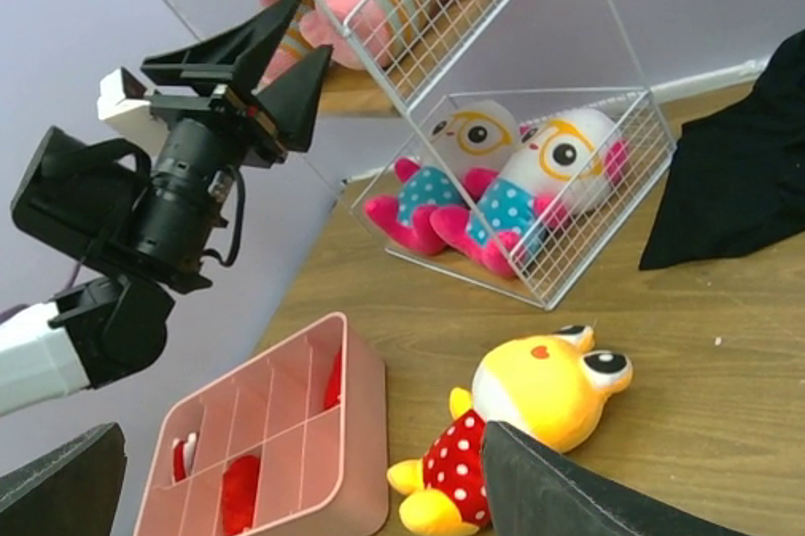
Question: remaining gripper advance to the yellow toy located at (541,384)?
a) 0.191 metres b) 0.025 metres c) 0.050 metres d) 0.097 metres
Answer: a

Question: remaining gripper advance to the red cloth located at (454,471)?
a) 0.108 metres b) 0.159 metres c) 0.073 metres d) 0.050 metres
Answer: b

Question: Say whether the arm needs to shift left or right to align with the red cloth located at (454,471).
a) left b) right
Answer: b

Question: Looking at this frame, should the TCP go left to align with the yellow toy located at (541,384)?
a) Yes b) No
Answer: b

